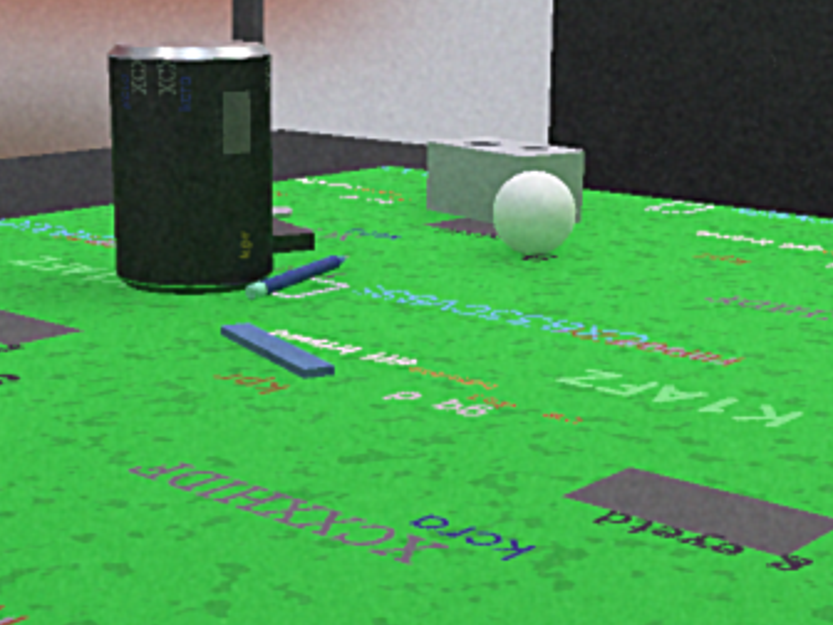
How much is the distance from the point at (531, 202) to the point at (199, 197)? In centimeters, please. 18.2
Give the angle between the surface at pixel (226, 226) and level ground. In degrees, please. 90
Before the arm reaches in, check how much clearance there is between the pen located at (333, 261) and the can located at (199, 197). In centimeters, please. 0.6
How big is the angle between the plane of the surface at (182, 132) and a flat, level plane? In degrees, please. 90
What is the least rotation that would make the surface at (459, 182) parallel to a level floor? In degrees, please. 90
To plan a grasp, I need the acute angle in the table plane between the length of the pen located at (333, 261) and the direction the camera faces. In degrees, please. 24
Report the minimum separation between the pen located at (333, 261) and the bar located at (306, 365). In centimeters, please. 5.8
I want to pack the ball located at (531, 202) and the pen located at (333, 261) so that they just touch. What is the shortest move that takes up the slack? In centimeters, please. 8.1
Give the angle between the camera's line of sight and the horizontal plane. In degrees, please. 13
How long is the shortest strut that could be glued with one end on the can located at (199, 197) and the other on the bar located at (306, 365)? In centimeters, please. 7.3
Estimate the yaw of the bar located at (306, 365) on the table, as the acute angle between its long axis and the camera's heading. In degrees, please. 30
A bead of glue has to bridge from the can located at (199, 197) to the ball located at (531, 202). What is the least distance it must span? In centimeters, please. 12.4
